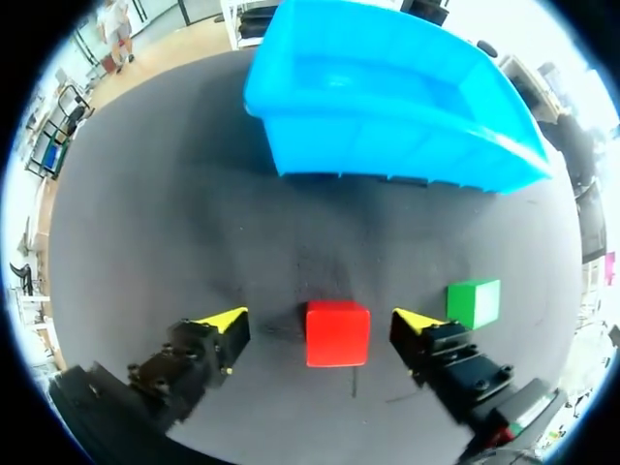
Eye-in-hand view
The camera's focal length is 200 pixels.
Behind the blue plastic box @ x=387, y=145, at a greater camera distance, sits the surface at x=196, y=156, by 3.8 cm.
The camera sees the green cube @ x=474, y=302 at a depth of 9.3 cm.
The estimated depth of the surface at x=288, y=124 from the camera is 7.3 cm.
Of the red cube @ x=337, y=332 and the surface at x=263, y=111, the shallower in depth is the surface at x=263, y=111.
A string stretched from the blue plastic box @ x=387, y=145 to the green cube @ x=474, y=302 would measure 10.4 cm.
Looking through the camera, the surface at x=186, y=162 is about 12.4 cm away.
